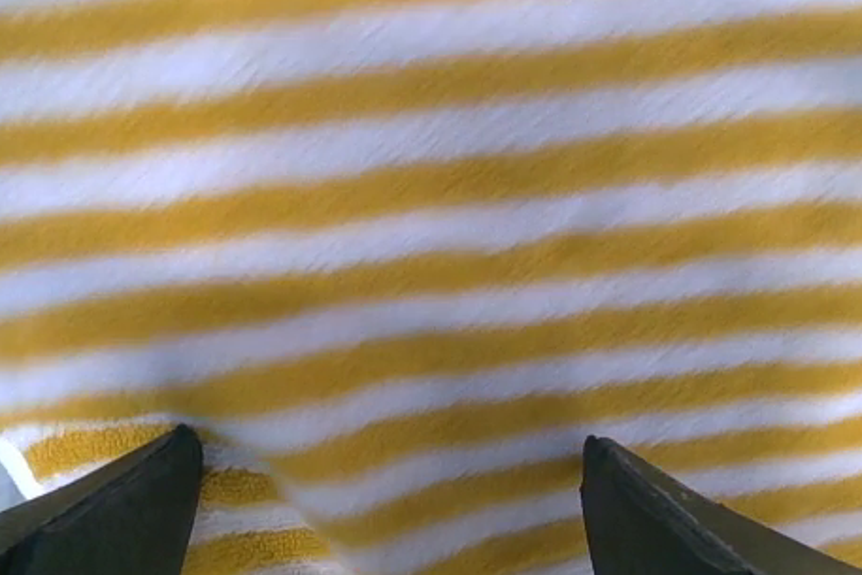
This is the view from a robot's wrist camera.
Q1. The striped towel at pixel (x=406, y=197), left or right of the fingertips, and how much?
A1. Right 0.003 m

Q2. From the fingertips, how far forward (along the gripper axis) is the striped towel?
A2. Approximately 0.026 m

